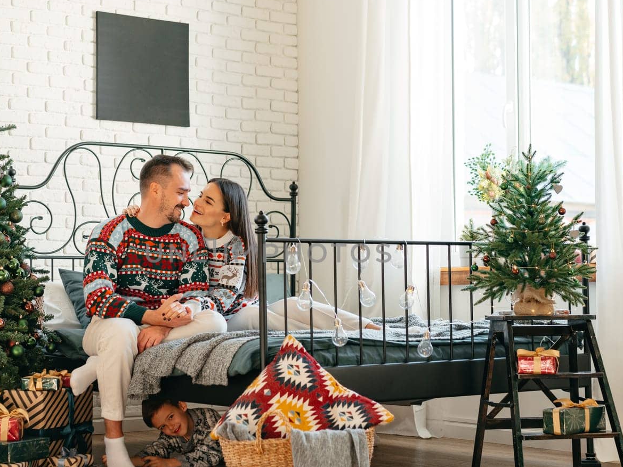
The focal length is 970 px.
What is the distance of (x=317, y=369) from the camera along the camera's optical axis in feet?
8.84

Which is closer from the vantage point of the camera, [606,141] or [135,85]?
[606,141]

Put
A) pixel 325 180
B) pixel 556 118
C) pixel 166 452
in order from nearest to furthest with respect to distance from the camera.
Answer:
pixel 166 452 < pixel 556 118 < pixel 325 180

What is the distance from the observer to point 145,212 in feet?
11.2

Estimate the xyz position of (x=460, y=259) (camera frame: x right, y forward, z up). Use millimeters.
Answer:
(678, 4430, -117)

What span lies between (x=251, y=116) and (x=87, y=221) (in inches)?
44.3

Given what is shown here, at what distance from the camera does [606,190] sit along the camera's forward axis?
3623 mm

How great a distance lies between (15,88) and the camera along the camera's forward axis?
14.4 ft

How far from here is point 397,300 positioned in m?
4.46

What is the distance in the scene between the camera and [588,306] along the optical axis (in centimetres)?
347

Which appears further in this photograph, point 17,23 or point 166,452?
point 17,23

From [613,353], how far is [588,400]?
0.52m

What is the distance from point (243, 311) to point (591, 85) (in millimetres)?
1775

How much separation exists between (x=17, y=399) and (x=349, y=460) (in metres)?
1.26

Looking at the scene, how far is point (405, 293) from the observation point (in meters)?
2.97

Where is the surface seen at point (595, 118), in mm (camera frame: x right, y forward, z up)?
(1056, 3657, 428)

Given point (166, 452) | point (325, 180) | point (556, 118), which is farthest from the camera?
point (325, 180)

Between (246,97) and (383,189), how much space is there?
1.05 metres

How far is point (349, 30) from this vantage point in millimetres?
5034

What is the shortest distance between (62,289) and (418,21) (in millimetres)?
2046

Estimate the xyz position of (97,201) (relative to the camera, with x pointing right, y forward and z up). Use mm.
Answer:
(-1025, 4597, 156)

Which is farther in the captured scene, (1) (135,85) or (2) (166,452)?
(1) (135,85)

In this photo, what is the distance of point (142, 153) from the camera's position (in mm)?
4767
